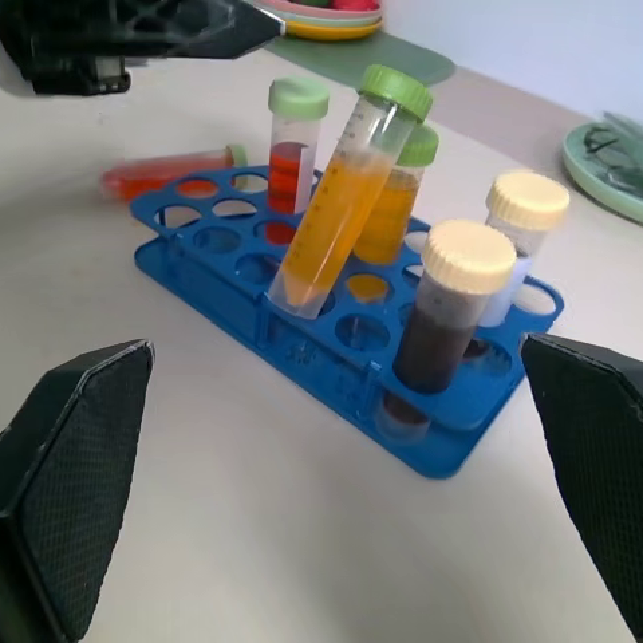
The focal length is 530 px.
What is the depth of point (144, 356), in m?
0.097
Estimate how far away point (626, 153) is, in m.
0.488
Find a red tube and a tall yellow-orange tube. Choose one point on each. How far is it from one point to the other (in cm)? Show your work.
Red tube: at (290, 152), depth ≈ 30.8 cm
Tall yellow-orange tube: at (339, 201), depth ≈ 24.2 cm
Gap in the image plane ≈ 4.9 cm
Depth gap = 30.8 − 24.2 = 6.6 cm
Total distance = √(gap in the image plane² + depth gap²) = √(4.9² + 6.6²) = 8.2 cm
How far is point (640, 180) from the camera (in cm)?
47.6
